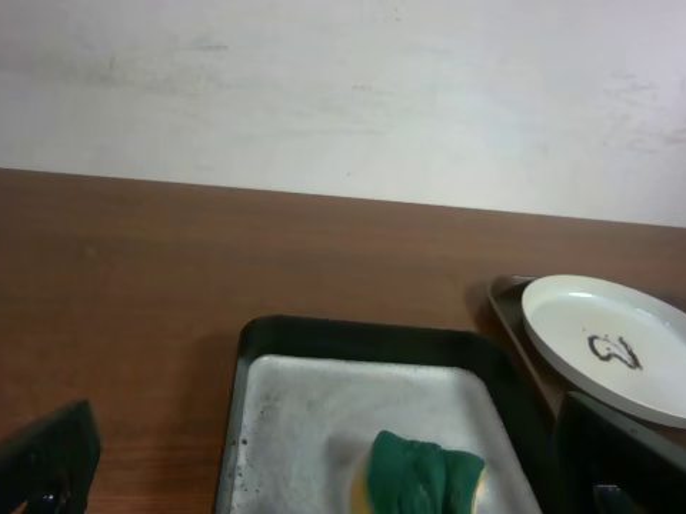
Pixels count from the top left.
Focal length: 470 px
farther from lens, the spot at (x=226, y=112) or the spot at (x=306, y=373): the spot at (x=226, y=112)
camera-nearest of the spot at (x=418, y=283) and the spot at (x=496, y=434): the spot at (x=496, y=434)
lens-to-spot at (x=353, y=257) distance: 50.4 cm
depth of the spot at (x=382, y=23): 54.4 cm
